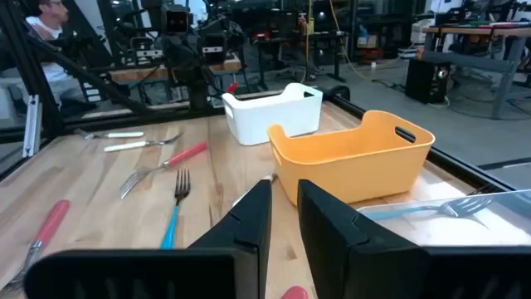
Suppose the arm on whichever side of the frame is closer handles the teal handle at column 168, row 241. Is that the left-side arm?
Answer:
yes
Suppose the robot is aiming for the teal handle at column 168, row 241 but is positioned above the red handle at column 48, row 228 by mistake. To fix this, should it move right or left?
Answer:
right
